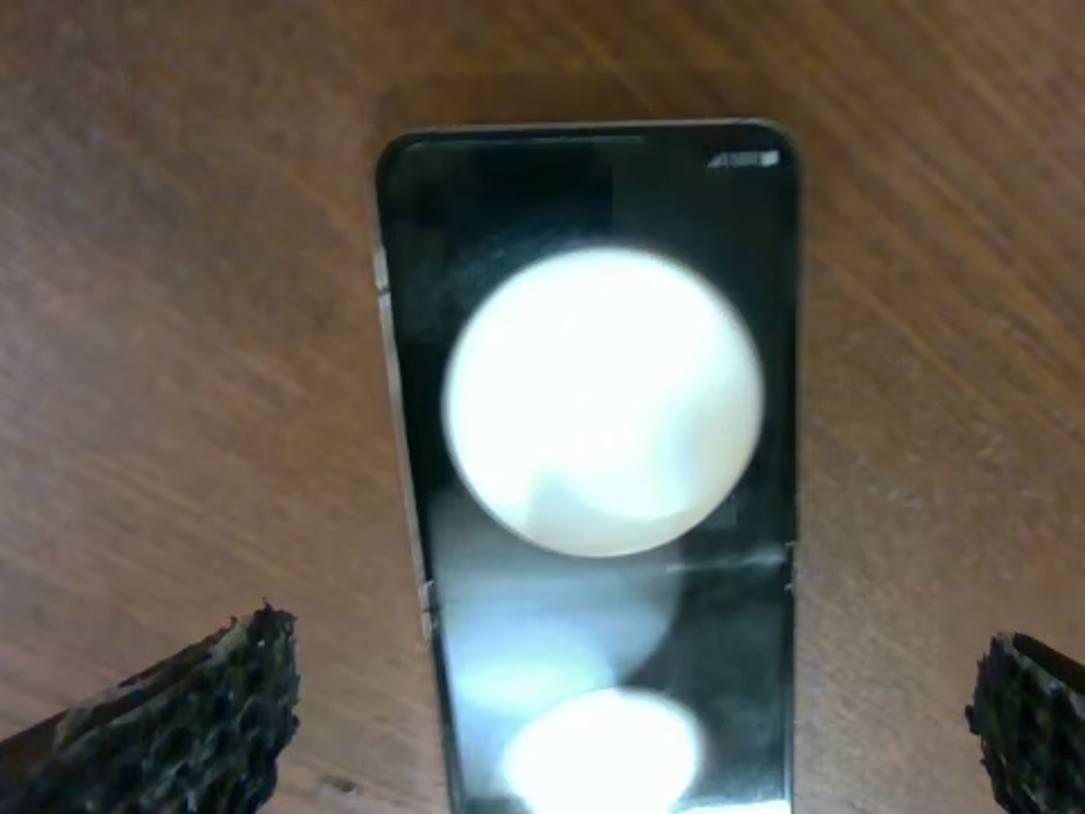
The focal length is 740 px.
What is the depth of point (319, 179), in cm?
12.5
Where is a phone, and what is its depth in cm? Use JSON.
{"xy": [591, 247], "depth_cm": 12.6}
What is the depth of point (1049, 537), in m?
0.166
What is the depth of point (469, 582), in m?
0.137
